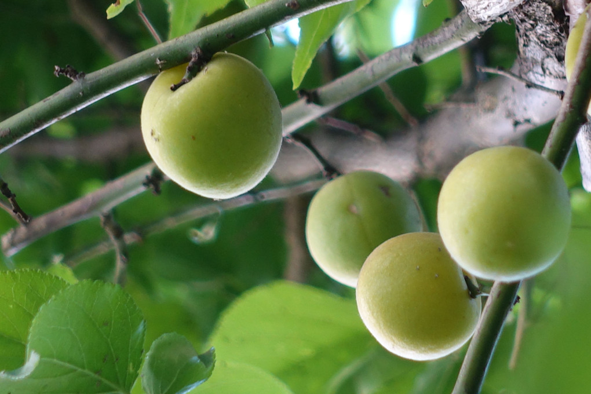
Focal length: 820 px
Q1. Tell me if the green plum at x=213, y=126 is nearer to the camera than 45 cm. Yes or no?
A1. yes

